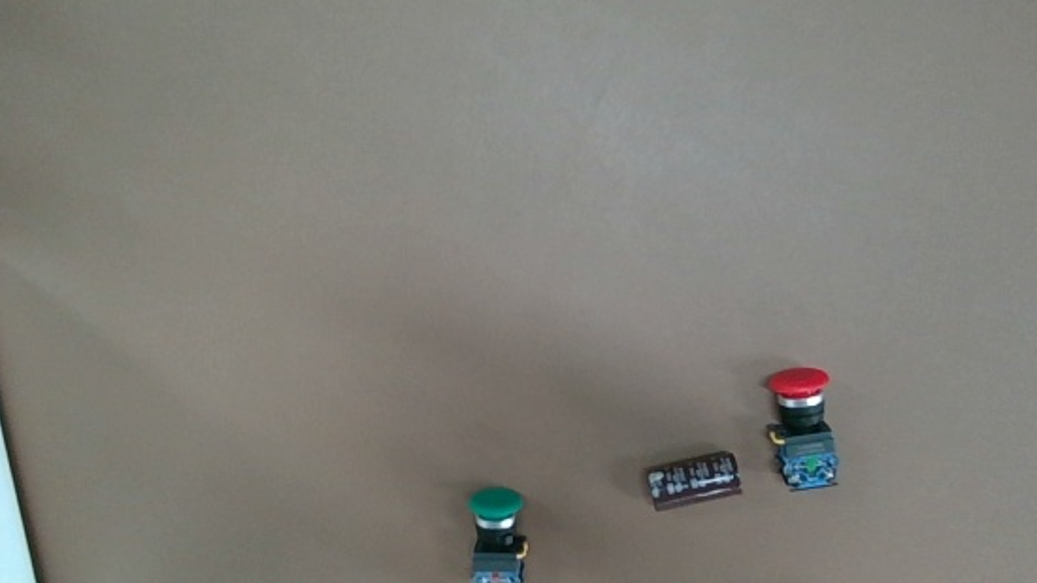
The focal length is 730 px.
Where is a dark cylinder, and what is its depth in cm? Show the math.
Pixel: (694, 482)
Endpoints: (647, 490), (737, 470)
Apparent span = √((737 - 647)² + (490 - 470)²) = 92 px
Physical span ≈ 6.3 cm
Distance from the camera = focal length × physical span / apparent span = 730 × 6.3 / 92 = 50.0 cm
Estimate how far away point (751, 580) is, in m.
0.540
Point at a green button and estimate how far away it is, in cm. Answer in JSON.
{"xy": [496, 546], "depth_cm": 52.5}
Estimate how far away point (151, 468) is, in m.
0.557
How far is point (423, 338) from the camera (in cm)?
51.5
